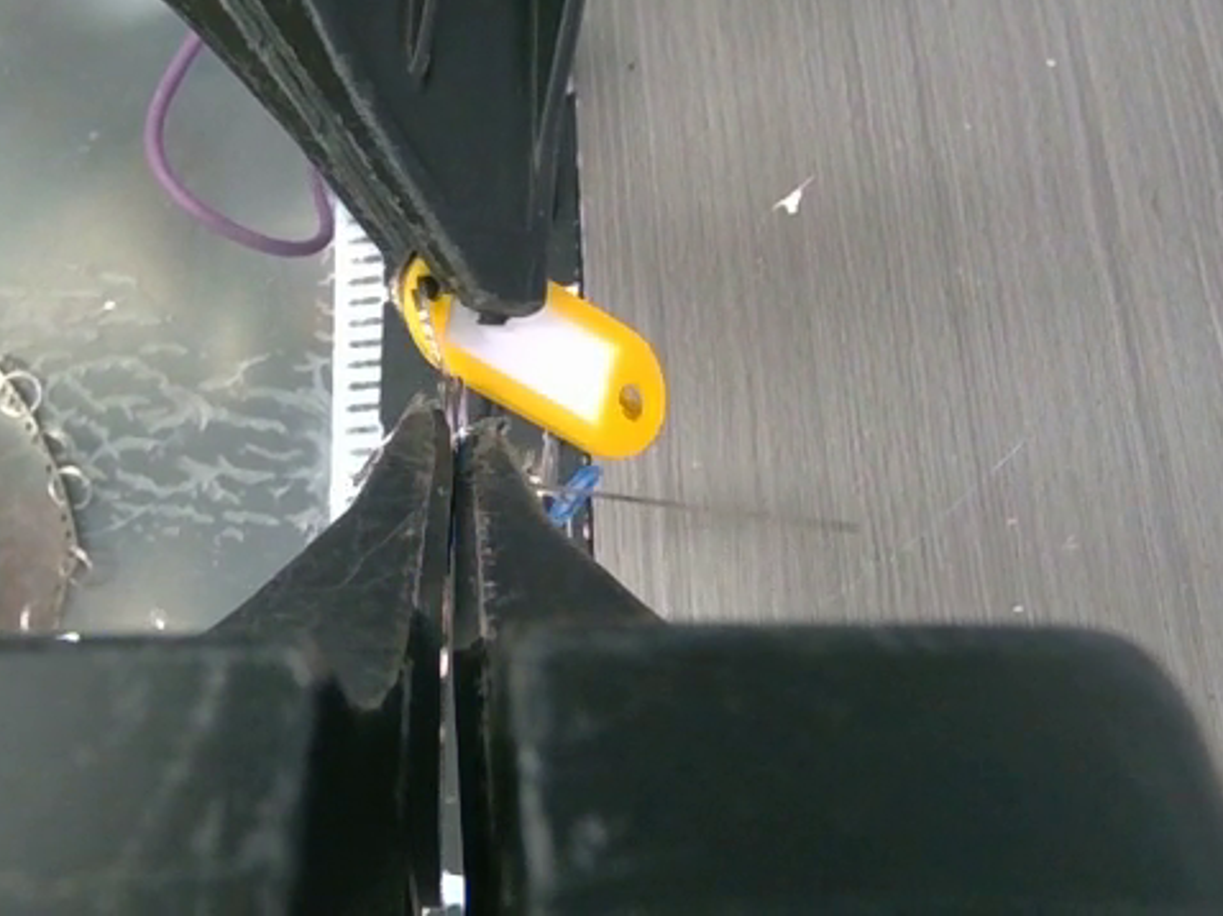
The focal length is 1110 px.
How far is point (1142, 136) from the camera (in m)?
0.470
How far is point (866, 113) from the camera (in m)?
0.509
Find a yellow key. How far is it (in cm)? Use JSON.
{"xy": [561, 364], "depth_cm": 16.8}
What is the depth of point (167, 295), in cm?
59.9
